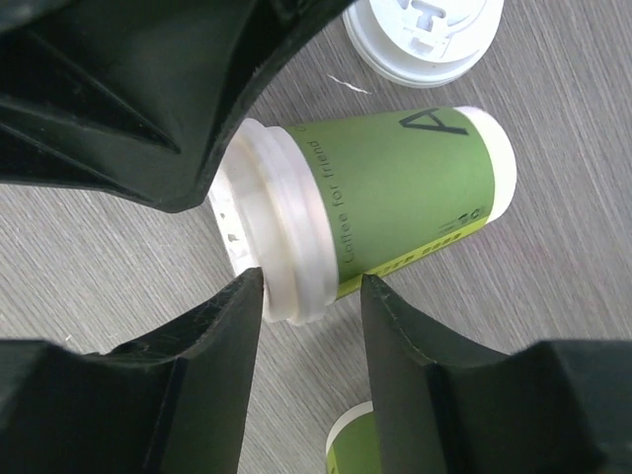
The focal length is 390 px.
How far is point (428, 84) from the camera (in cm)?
21.5
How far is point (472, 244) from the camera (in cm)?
23.8
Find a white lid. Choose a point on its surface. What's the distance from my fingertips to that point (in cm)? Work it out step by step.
Where the fingertips would meet: at (310, 283), depth ≈ 14.9 cm
White lid: at (422, 43), depth ≈ 19.5 cm
Ahead = object depth − fingertip depth = 19.5 − 14.9 = 4.6 cm
Right of the fingertips ≈ 5.6 cm
Down from the fingertips ≈ -11.6 cm
Total distance = √(ahead² + right² + down²) = √(4.6² + 5.6² + (-11.6)²) = 13.7 cm
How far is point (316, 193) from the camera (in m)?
0.130
